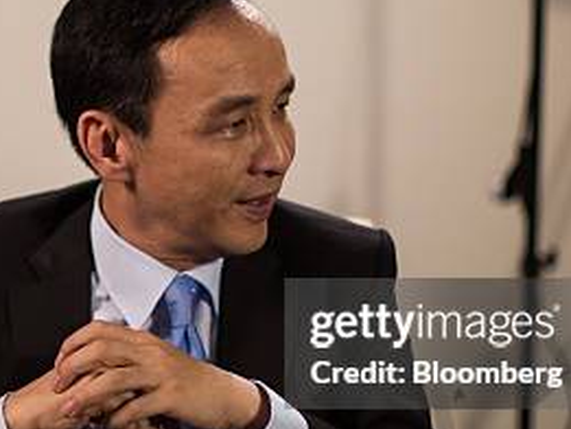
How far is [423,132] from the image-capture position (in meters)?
3.17

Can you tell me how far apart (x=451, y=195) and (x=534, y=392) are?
39 centimetres

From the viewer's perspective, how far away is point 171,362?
4.79 ft

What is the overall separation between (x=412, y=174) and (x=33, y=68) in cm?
73

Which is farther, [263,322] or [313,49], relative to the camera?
[313,49]

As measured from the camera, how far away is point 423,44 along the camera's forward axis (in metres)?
3.14

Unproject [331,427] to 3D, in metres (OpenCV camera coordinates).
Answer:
(0.04, 0.20, 1.57)

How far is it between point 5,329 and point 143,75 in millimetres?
301

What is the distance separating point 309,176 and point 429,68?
0.30 metres

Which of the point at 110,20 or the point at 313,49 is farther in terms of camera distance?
the point at 313,49

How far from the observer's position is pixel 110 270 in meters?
1.69

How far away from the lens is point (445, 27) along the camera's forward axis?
10.3ft

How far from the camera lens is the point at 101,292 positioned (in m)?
1.69

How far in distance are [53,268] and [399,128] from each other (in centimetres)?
155

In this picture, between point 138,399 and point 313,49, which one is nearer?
point 138,399

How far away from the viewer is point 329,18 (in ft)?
10.2

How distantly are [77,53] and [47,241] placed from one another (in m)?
0.22

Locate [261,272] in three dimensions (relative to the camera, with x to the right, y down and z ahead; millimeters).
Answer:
(-24, 58, 1703)

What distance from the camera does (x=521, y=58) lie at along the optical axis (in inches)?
125

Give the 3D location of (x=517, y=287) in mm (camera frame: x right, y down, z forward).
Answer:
(423, 134, 3138)

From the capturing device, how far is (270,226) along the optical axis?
175cm
